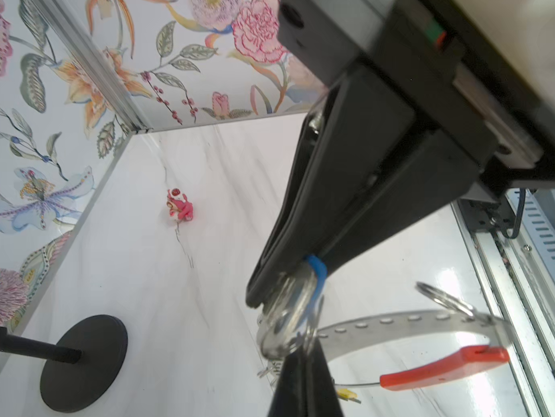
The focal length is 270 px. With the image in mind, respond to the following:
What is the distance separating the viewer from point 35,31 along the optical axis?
57.8 cm

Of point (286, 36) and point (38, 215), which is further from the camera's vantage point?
point (38, 215)

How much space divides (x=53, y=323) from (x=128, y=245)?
0.148m

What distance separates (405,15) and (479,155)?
4.0 centimetres

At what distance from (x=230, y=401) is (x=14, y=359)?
0.359 meters

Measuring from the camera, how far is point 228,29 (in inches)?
23.47

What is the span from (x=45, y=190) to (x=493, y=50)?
0.742 m

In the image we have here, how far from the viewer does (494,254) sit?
0.362 metres

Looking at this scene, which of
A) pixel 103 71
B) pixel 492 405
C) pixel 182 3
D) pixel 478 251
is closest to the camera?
pixel 492 405

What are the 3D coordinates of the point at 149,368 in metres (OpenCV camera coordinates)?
(-0.174, 0.207, 0.400)

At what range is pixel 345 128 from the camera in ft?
0.232

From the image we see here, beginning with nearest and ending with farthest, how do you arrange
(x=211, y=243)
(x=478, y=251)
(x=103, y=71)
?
(x=478, y=251)
(x=211, y=243)
(x=103, y=71)

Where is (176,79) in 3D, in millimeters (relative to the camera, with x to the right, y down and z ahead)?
(-250, -304, 702)

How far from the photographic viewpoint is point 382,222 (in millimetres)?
79

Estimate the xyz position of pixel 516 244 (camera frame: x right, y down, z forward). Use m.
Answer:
(0.349, 0.048, 0.361)

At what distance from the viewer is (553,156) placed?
0.076 meters

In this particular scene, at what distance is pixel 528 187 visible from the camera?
0.283ft

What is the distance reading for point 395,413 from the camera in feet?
0.986

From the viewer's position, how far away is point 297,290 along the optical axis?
0.260 feet

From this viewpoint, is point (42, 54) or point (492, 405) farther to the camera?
point (42, 54)

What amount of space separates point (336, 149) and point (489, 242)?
0.430 meters

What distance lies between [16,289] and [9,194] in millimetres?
158

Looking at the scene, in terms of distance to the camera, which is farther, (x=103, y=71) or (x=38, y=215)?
(x=103, y=71)
